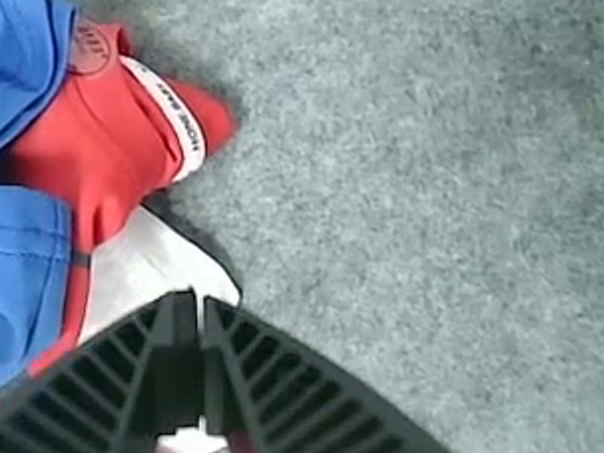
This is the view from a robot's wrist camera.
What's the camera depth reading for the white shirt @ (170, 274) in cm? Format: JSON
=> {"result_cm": 29.8}
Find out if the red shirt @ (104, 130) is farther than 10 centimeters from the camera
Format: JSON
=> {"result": true}
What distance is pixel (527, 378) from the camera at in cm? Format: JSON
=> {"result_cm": 29.0}
